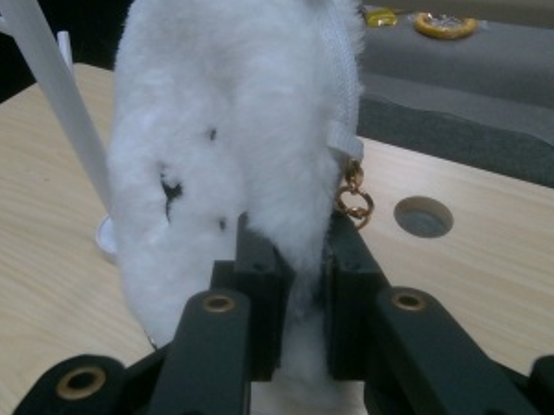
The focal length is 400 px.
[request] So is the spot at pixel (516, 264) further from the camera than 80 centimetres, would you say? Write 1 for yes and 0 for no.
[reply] 0
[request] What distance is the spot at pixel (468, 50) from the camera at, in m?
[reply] 1.888 metres.
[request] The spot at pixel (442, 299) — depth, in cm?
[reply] 30.6 centimetres.
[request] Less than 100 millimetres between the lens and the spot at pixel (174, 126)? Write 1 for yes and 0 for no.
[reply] 0
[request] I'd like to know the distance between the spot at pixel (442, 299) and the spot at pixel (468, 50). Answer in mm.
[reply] 1920 millimetres.
